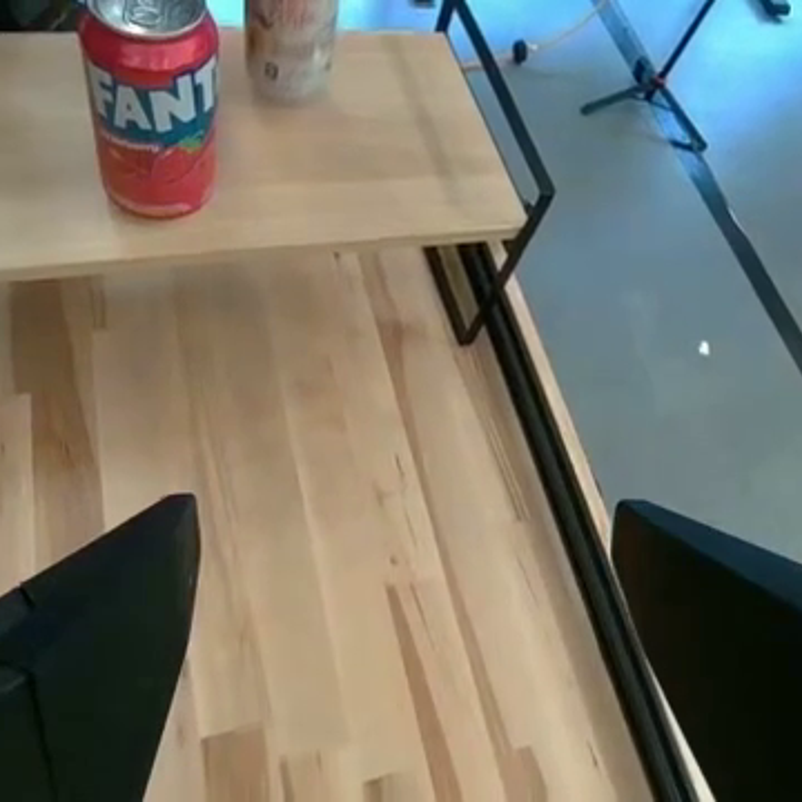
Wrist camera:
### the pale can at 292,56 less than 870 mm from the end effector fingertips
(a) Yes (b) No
(a)

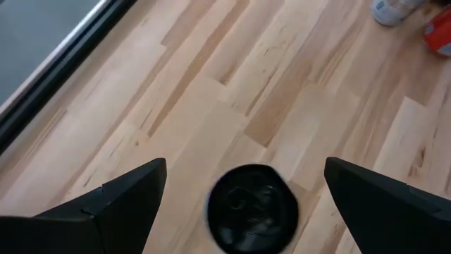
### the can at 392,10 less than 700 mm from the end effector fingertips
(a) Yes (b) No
(a)

